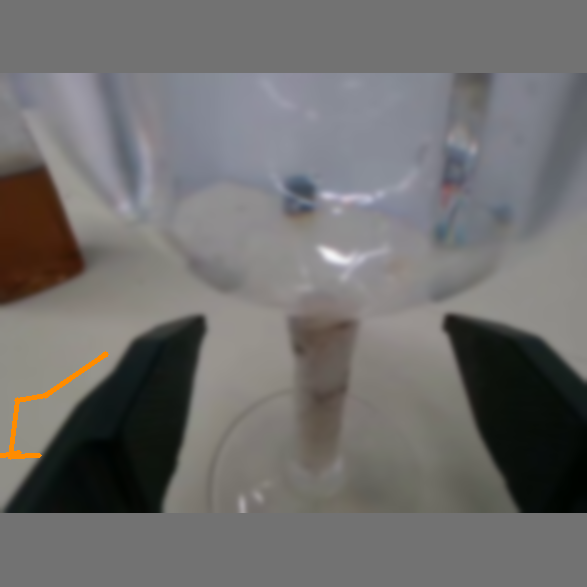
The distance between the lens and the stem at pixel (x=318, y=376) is 0.08 m.
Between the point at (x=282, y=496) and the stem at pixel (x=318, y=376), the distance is 0.05 m.
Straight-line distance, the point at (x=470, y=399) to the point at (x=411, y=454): 0.04 m.
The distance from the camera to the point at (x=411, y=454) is 0.12 m.
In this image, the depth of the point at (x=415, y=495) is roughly 0.11 m.
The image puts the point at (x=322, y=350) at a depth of 0.08 m.
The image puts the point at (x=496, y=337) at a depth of 0.08 m.
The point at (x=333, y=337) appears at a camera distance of 0.07 m.
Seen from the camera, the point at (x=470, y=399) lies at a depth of 0.09 m.
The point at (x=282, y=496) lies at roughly 0.11 m from the camera.
